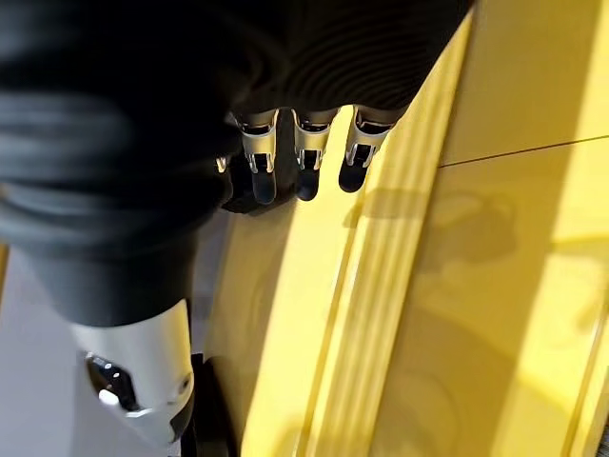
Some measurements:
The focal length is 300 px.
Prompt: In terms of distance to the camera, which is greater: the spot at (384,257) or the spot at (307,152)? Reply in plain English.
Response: Of the pair the spot at (384,257) and the spot at (307,152), the one farther out is the spot at (384,257).

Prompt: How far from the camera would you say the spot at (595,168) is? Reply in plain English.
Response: From the lens, the spot at (595,168) is about 17.7 cm away.

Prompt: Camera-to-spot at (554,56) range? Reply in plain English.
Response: The camera sees the spot at (554,56) at a depth of 20.5 cm.

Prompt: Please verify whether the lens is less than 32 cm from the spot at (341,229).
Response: Yes

